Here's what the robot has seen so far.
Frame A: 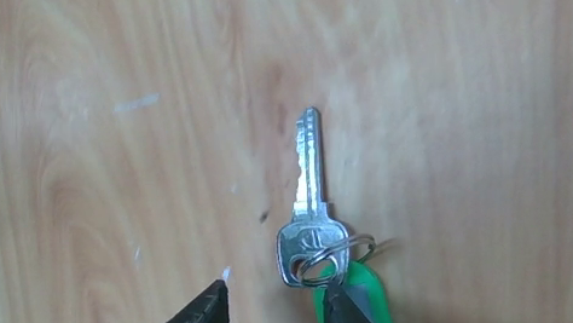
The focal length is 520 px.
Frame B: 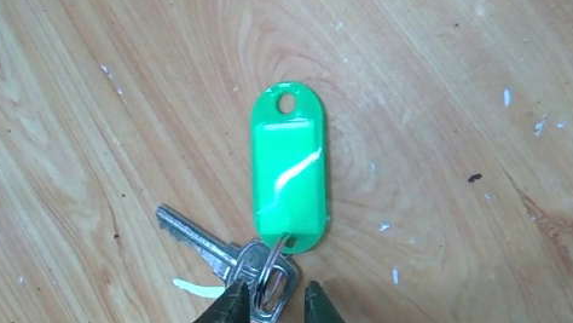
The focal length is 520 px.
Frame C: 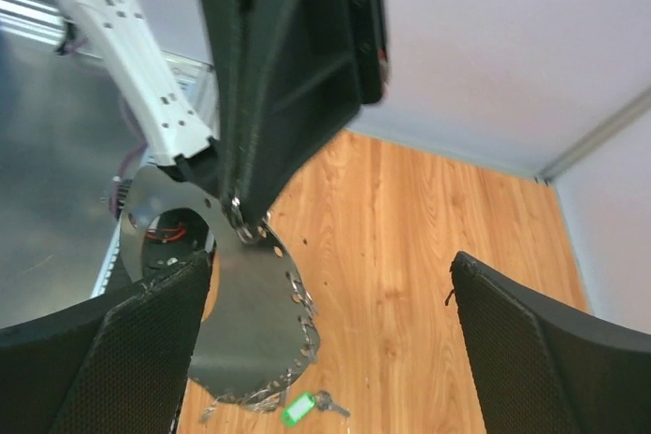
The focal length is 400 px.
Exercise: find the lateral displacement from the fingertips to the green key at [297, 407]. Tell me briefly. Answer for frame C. About 2.2 inches left.
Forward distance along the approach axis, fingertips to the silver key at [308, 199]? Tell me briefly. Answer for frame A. 0.9 inches or so.
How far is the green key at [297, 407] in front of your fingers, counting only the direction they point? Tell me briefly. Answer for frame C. It's 2.2 inches.
